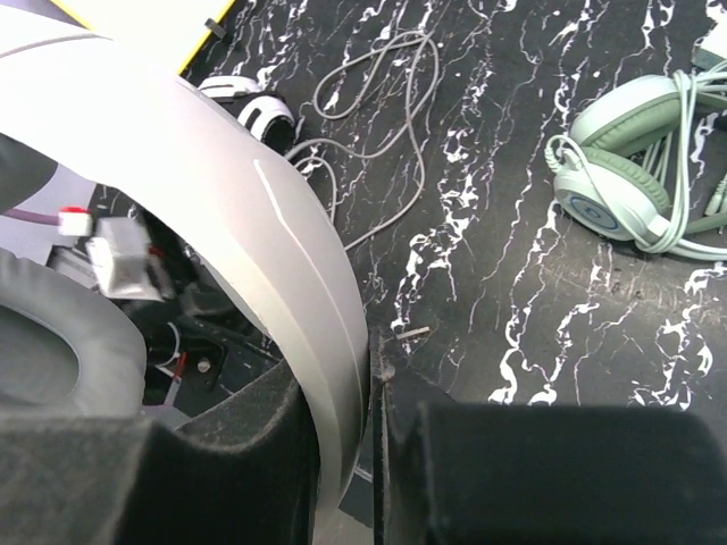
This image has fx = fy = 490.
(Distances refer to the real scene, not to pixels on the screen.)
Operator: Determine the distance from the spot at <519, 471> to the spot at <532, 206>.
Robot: About 21.5 in.
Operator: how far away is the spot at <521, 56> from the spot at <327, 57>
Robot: Estimated: 10.2 in.
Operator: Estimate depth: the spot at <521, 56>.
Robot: That's 22.3 in.
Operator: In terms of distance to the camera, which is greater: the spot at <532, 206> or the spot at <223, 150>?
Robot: The spot at <532, 206>.
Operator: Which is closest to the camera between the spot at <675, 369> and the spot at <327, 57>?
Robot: The spot at <675, 369> is in front.
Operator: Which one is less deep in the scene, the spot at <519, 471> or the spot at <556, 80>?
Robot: The spot at <519, 471> is nearer the lens.
